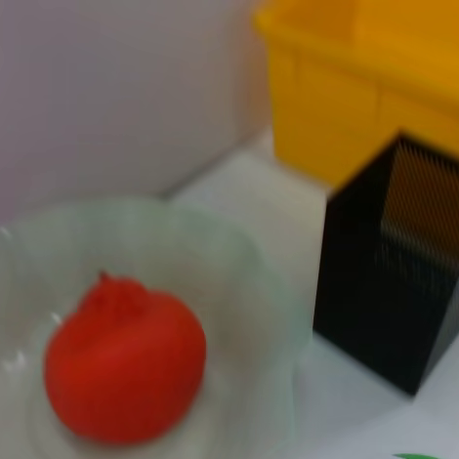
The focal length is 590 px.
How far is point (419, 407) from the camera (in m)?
0.35
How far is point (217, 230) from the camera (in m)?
0.38
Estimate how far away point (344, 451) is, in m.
0.33
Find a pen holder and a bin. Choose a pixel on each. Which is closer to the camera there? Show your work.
Pen holder: pixel (409, 263), depth ≈ 28.5 cm
Bin: pixel (440, 68), depth ≈ 47.7 cm
Comparison: 28.5 < 47.7
Answer: pen holder
